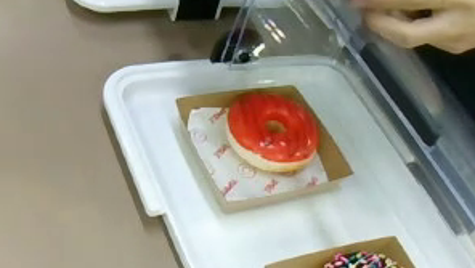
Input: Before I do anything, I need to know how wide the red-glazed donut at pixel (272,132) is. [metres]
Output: 0.09 metres
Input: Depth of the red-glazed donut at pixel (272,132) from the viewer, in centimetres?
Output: 57 centimetres
